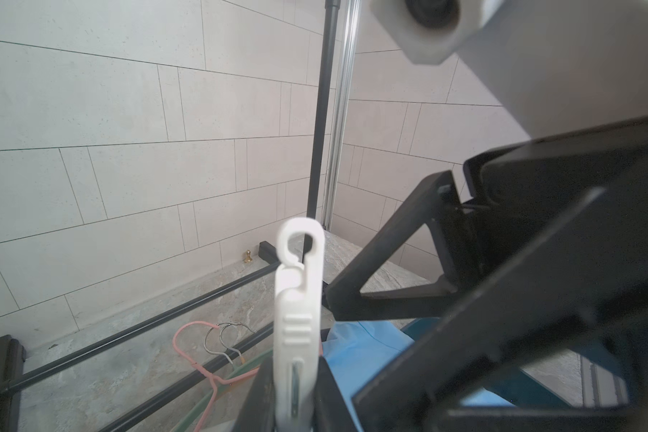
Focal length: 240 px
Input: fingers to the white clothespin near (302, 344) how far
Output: 3 centimeters.
